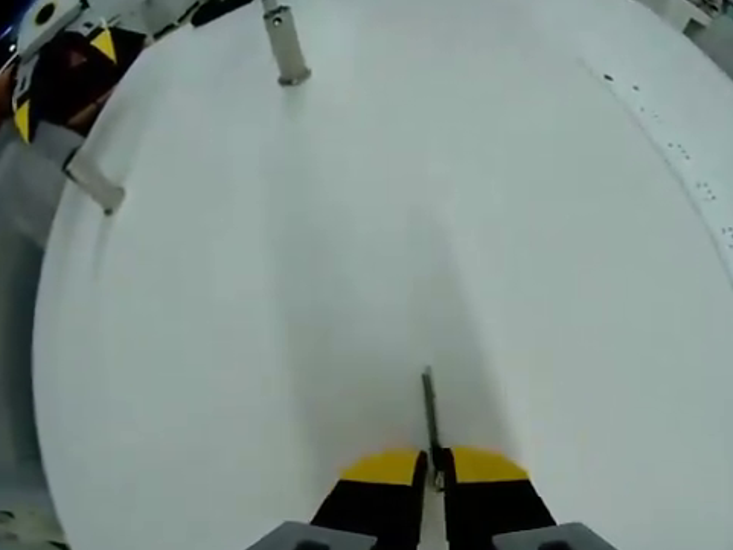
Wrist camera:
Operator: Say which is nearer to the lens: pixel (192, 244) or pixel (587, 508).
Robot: pixel (587, 508)
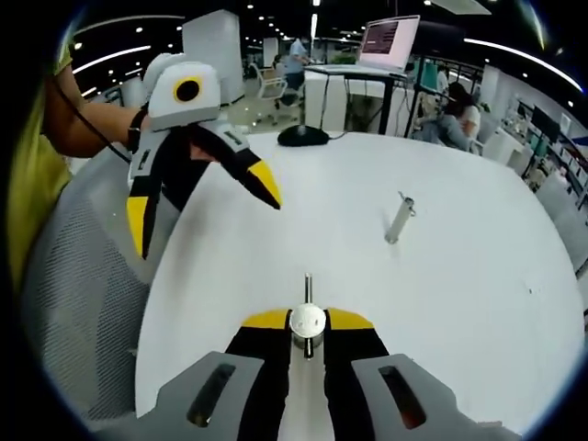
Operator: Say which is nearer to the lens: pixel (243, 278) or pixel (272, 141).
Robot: pixel (243, 278)
